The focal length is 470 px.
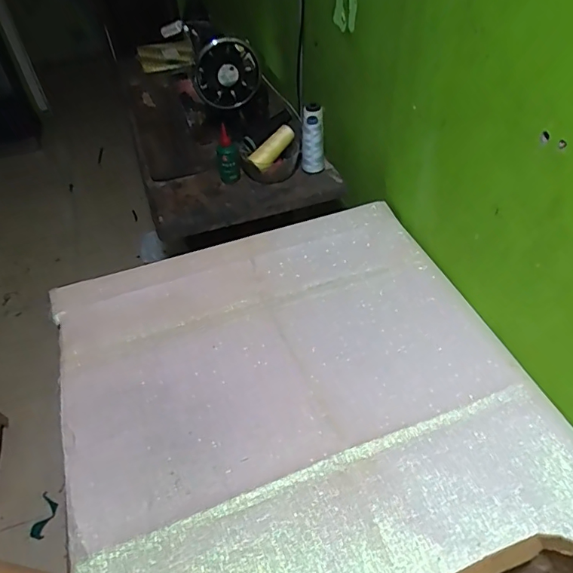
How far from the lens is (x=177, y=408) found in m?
0.641

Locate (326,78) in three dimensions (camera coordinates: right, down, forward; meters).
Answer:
(0.094, -0.494, 1.122)

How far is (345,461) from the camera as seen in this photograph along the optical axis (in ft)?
1.881

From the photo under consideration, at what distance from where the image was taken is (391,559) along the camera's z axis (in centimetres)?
50.0

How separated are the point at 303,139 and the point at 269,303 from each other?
400 mm

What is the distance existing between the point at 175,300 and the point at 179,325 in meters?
0.053

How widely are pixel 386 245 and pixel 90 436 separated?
0.549m

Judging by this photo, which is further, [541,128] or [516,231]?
[516,231]

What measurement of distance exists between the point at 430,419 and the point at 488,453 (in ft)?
0.247

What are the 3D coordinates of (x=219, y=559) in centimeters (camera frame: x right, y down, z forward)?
(-7.2, 29.4, 51.0)

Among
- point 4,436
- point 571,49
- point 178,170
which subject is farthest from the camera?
point 4,436

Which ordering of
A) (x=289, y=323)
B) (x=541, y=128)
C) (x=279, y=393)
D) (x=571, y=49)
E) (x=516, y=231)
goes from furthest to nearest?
(x=289, y=323) → (x=279, y=393) → (x=516, y=231) → (x=541, y=128) → (x=571, y=49)

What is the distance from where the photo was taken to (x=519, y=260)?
1.946 ft

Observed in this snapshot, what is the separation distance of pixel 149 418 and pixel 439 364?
404 mm

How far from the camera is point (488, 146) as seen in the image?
2.034 ft

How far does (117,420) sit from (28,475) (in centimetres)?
101.9

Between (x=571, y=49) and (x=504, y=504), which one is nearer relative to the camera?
(x=571, y=49)

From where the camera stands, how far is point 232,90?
1.011 metres

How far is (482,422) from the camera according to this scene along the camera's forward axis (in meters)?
0.598

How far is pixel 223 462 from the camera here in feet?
1.900

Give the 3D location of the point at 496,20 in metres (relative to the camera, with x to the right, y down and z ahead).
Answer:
(0.247, -0.313, 0.557)

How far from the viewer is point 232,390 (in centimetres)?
65.4

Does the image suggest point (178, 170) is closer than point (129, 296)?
No
